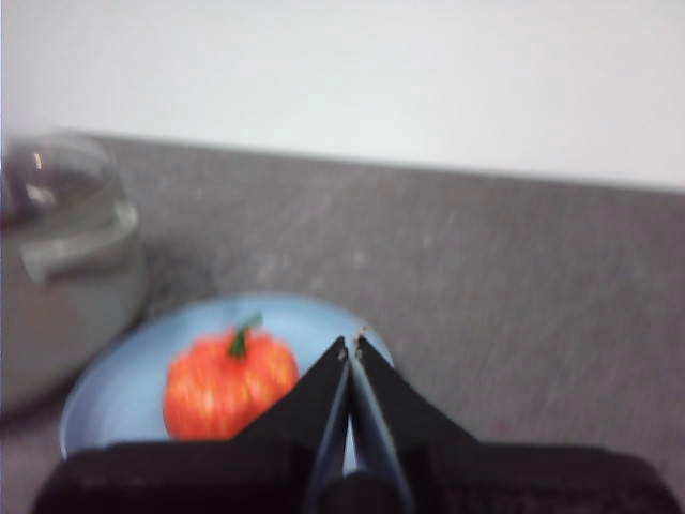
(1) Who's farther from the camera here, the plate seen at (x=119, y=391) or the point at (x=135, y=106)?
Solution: point at (x=135, y=106)
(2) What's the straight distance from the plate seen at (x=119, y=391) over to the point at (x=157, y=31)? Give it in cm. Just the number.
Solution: 70.4
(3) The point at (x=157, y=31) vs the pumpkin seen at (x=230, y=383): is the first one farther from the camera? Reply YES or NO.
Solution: YES
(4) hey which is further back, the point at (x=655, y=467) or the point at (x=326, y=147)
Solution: point at (x=326, y=147)
